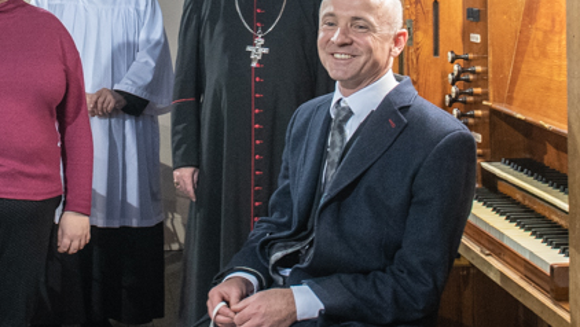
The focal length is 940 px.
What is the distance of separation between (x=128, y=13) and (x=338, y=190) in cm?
201

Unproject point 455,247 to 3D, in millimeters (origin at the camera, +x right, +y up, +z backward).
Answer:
(323, -164, -1891)

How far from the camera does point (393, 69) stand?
289cm

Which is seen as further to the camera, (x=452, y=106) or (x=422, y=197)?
(x=452, y=106)

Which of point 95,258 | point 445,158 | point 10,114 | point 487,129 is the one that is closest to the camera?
point 445,158

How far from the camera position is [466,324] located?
278cm

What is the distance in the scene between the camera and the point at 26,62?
223cm

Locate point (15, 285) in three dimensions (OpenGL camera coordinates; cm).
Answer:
(-67, -30, -228)

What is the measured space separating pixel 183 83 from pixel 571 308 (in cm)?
158

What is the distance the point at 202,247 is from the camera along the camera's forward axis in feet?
10.2

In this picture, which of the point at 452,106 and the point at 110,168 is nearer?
the point at 452,106

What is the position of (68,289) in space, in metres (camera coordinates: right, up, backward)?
(-0.82, -0.46, -3.44)

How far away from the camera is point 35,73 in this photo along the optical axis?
224cm

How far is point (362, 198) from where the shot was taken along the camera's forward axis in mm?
1936

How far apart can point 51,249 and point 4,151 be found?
1.39 metres

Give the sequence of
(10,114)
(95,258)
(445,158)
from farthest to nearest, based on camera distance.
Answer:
(95,258)
(10,114)
(445,158)

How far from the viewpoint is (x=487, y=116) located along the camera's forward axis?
2800 mm

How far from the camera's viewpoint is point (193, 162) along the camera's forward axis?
3111mm

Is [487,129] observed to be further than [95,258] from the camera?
No

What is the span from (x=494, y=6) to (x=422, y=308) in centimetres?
122

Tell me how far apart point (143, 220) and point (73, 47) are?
1.32 meters

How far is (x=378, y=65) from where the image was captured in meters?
2.05

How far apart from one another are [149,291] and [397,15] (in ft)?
6.14
